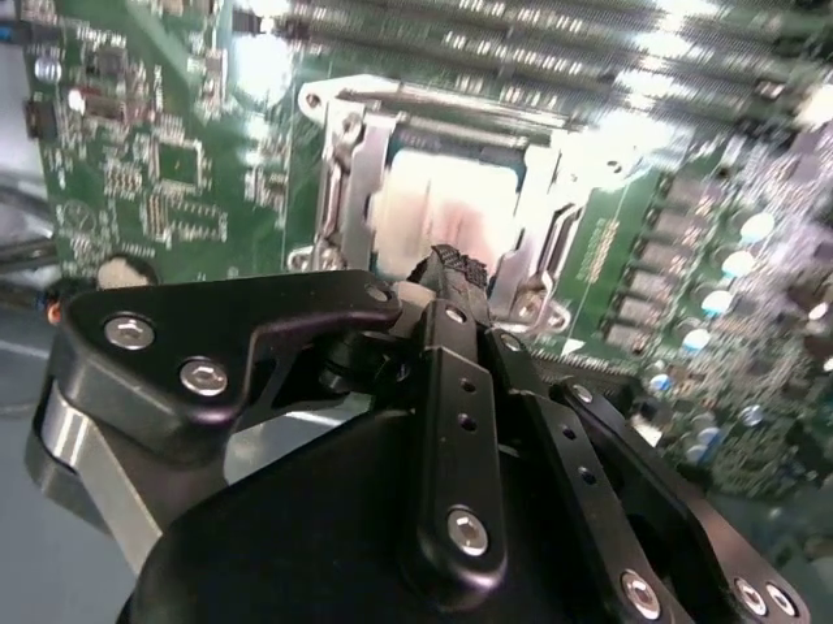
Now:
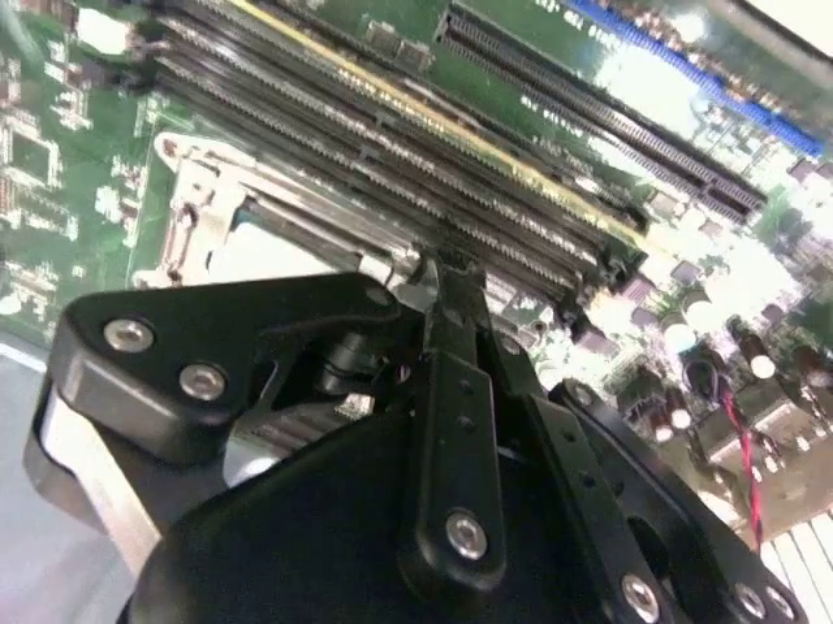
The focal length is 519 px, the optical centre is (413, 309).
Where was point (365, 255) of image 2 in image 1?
[528, 147]
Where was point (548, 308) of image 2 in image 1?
[735, 146]
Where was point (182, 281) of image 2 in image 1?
[339, 245]
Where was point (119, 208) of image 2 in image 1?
[267, 188]
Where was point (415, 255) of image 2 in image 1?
[580, 130]
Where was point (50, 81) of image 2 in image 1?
[193, 77]
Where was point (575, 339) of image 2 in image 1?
[794, 144]
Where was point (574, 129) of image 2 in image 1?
out of view
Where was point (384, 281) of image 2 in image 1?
[554, 167]
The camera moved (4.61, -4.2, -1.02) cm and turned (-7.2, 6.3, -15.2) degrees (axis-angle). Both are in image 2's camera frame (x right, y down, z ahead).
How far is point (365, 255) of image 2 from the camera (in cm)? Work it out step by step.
Match in image 1: (528, 147)
Lens distortion: small
With the camera's turn undone = (528, 147) rotated by (7.2, -6.3, 15.2) degrees = (521, 107)
Disparity in x = 521 - 365 = 156 px
Pixels from centre = 521 - 413 = 108 px
Depth = (focal length · move right - pixels from centre · move ahead) / disparity = (519 · 4.61 - 108 · (-1.02)) / 156 = (2392.59 - (-110.16)) / 156 = 2502.75 / 156 = 16.0 cm
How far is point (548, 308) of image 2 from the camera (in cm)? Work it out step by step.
Match in image 1: (735, 146)
Lens distortion: small
With the camera's turn undone = (735, 146) rotated by (7.2, -6.3, 15.2) degrees = (709, 167)
Disparity in x = 709 - 548 = 161 px
Pixels from centre = 709 - 413 = 296 px
Depth = (focal length · move right - pixels from centre · move ahead) / disparity = (519 · 4.61 - 296 · (-1.02)) / 161 = (2392.59 - (-301.92)) / 161 = 2694.51 / 161 = 16.7 cm
